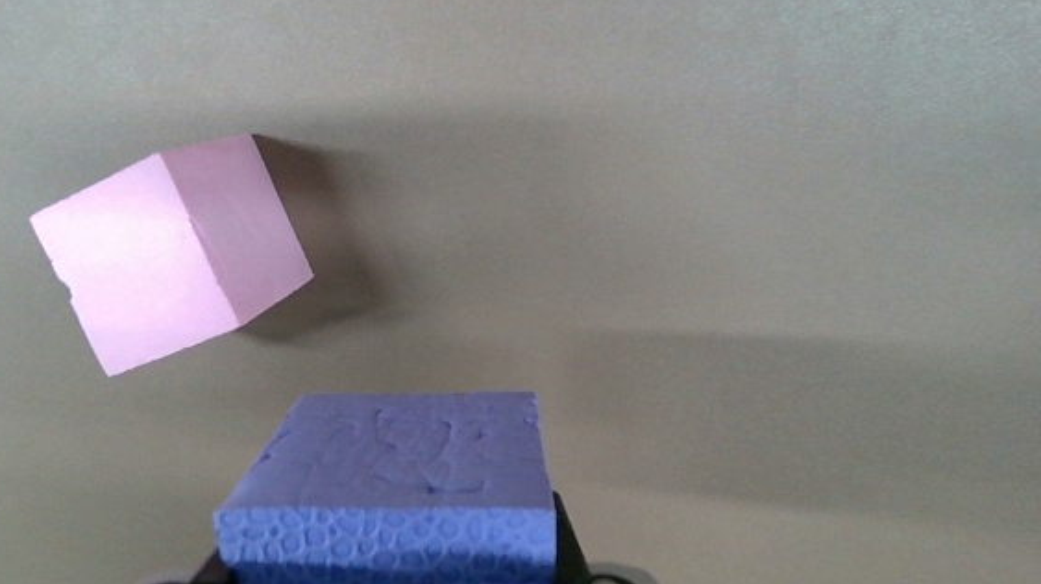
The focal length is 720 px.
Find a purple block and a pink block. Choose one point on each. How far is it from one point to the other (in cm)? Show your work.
Purple block: at (385, 535), depth ≈ 11.6 cm
Pink block: at (176, 248), depth ≈ 23.2 cm
Gap in the image plane ≈ 9.3 cm
Depth gap = 23.2 − 11.6 = 11.6 cm
Distance = √(gap in the image plane² + depth gap²) = √(9.3² + 11.6²) = 14.9 cm
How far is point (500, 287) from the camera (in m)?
0.27
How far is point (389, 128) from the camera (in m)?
0.27
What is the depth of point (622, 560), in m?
0.29
